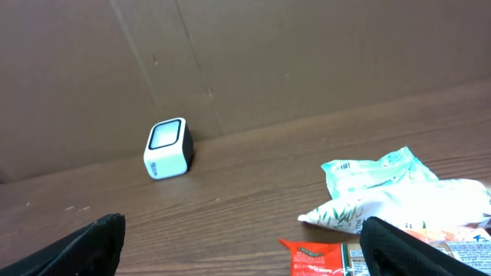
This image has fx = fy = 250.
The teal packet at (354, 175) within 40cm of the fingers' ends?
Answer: Yes.
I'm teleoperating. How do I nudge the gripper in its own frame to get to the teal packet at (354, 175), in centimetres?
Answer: Right 15.0cm, down 11.8cm and forward 21.6cm.
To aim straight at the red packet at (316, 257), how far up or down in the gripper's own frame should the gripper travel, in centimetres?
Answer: Down 12.3cm.
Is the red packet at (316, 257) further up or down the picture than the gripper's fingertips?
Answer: Down.
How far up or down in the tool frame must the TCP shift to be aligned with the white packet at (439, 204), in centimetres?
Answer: Down 10.2cm.
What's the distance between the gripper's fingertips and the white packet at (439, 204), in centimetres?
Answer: 26.8cm.
